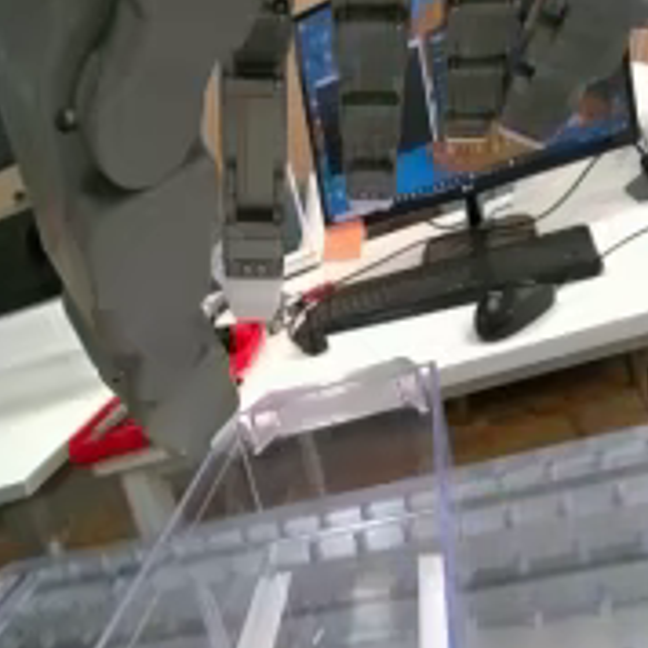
[request] Give me the depth of the point at (391, 416). I need it in millimetres. Digits only.
[reply] 250
[request] distance from camera to the point at (617, 336) (millimetres)? Digits only.
[reply] 517
[request] Along the optical axis, what's the offset from the point at (9, 624) to the point at (580, 325) (millimetres)? Digits only.
[reply] 246
[request] Roughly how far is the point at (584, 456) from the point at (420, 405) in the actual scene (millimetres)? Digits only.
[reply] 90
[request] How far is the point at (533, 391) from the point at (391, 416) (millimetres)? Digits only.
[reply] 1788
